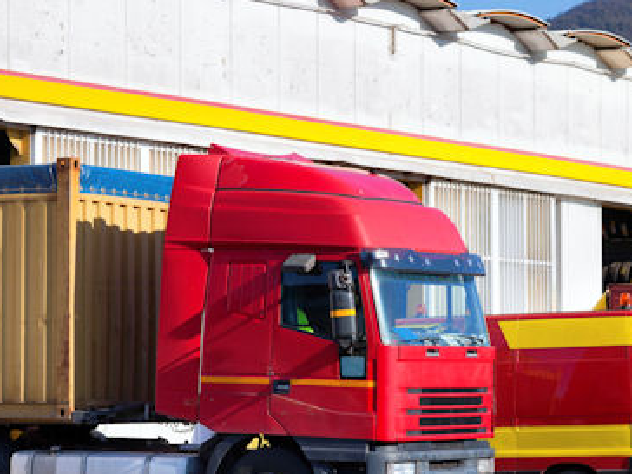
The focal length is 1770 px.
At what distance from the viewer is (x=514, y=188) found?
2814cm

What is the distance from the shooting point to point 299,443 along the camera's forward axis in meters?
15.4

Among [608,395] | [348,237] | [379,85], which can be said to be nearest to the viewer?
[348,237]

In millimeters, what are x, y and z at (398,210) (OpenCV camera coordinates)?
(742, -234, 16025)

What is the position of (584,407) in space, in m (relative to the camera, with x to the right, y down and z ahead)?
(2.81, 1.78, 18.70)

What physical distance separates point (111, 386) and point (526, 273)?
517 inches

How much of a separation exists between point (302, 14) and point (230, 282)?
8.99 m

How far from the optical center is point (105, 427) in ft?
57.1

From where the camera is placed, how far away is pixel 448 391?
51.9ft

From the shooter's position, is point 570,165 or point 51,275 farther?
point 570,165

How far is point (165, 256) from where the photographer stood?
52.6 ft

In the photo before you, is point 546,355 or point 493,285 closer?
point 546,355

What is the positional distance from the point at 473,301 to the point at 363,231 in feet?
5.37

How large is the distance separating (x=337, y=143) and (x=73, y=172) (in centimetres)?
849

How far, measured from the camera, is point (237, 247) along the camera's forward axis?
1573 centimetres

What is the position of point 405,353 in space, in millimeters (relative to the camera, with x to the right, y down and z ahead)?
(769, 1001, 15289)

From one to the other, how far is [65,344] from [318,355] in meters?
2.52

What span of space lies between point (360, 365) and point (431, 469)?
119cm

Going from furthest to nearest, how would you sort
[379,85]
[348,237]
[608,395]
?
[379,85] → [608,395] → [348,237]

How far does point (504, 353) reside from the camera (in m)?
19.3

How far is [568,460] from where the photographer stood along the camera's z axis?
1875cm

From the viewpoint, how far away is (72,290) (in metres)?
16.3
